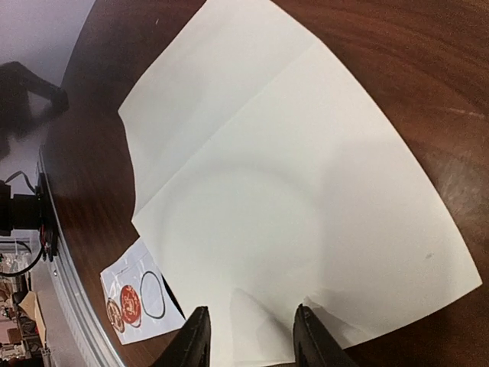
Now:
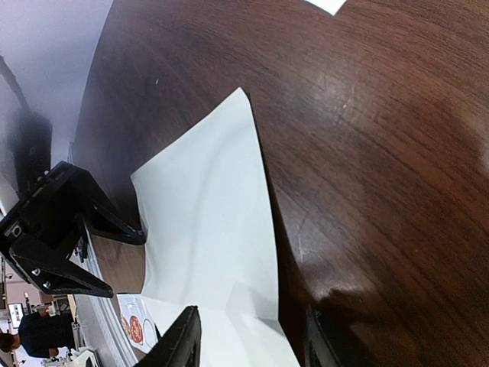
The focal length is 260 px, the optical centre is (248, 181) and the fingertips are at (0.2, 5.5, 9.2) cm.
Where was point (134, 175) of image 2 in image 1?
[121, 108]
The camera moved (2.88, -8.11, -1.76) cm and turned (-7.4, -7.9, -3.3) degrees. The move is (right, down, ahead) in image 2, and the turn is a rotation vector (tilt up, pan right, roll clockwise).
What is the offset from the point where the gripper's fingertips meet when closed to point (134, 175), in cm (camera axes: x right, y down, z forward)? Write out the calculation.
Same point in image 1: (121, 108)
Lens distortion: large, but it mostly cancels out here
With the camera's turn undone = (121, 108) rotated by (7.4, 7.9, 3.3) degrees = (163, 69)
Disparity in y = 69 - 175 = -106 px
Pixels from centre = 69 - 181 = -112 px
Depth = (focal length × move down - pixels from centre × move ahead) / disparity = (260 × (-8.11) - (-112) × (-1.76)) / (-106) = (-2108.6 - 197.12) / (-106) = -2305.72 / (-106) = 21.8 cm
Right of the camera ≈ -10.2 cm
Down from the camera ≈ -0.6 cm
Offset = (right, down, depth) - fingertips = (-10.2, -0.6, 21.8) - (0.2, 5.5, 9.2) = (-10.4, -6.1, 12.6) cm
Between the fingers? no
